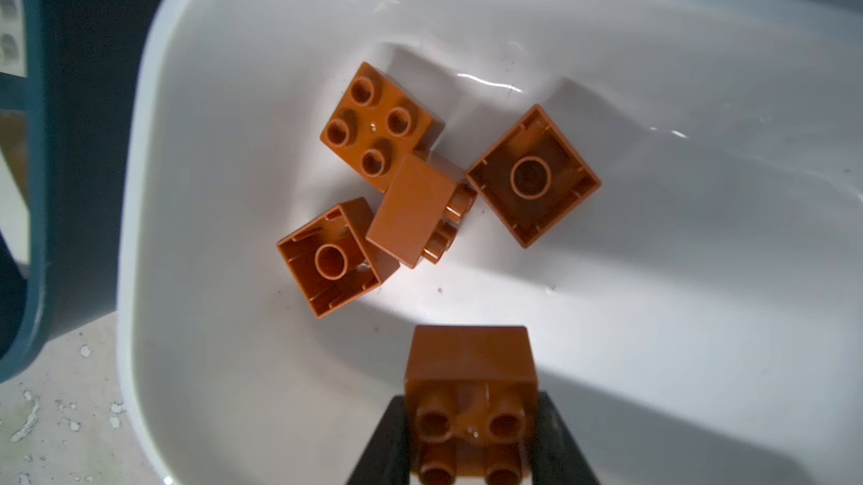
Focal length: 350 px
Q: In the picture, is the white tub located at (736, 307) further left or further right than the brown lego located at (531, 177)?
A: Right
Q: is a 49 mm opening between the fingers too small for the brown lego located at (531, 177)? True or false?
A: False
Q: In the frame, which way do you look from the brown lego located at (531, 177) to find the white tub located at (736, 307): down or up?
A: Down
